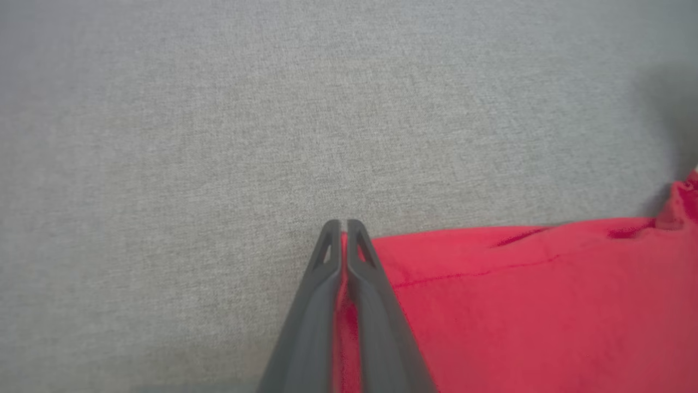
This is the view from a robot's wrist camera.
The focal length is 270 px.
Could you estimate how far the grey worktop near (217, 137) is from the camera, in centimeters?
13.6 centimeters.
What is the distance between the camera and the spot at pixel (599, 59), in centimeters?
18.9 centimeters.
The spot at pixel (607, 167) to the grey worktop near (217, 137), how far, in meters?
0.220 meters.
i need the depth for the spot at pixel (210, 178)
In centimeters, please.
12.7 centimeters.
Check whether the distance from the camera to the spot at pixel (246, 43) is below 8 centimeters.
No.
